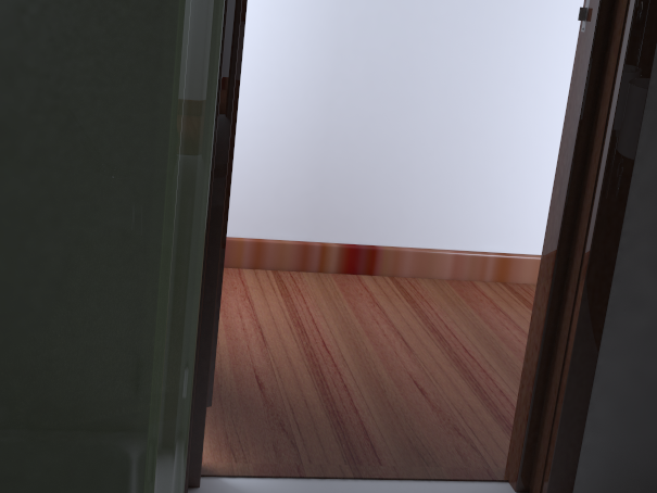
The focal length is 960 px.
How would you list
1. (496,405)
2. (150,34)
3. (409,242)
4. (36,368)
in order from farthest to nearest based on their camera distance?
(409,242)
(496,405)
(36,368)
(150,34)

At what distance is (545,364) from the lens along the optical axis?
81.0 inches

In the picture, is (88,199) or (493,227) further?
(493,227)

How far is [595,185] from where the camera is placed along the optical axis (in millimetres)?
1902

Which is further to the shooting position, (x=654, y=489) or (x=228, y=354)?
(x=228, y=354)

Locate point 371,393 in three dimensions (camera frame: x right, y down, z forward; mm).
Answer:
(112, 382, 2533)

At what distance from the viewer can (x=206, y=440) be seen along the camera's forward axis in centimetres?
218

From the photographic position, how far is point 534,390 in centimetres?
207

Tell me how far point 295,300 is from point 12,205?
2248 millimetres

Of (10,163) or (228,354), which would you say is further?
(228,354)

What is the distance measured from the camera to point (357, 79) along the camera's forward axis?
132 inches

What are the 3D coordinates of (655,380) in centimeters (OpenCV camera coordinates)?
(67, 28, 203)

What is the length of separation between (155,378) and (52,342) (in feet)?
0.38

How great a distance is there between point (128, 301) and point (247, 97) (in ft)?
7.75

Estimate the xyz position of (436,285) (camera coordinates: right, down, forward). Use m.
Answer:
(0.39, 0.14, 3.51)

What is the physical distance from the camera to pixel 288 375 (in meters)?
2.58

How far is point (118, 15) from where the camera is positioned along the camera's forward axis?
0.91 metres

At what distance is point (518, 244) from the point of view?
363 centimetres

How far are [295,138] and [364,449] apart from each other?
1422 mm

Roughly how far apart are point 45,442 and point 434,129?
2588mm

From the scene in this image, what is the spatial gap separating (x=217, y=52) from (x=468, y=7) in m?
2.55

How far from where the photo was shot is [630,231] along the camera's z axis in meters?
1.92

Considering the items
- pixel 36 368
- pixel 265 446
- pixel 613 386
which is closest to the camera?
pixel 36 368
